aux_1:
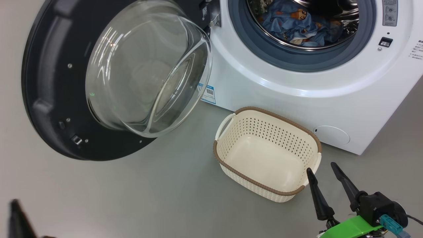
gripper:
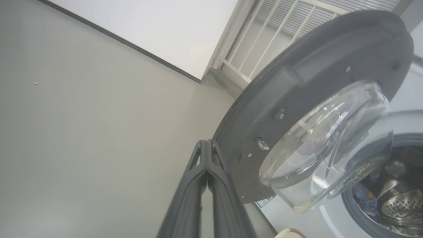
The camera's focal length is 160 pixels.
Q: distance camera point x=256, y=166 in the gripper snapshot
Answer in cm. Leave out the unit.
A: 26.6
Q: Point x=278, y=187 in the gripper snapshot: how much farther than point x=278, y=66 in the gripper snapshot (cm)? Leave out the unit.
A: 9.7
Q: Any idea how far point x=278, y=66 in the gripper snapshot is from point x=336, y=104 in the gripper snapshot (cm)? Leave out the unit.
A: 11.6
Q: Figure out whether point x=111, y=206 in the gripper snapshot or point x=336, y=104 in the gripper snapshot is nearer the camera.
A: point x=336, y=104 in the gripper snapshot
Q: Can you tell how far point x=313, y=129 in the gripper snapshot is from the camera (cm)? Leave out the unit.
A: 23.6
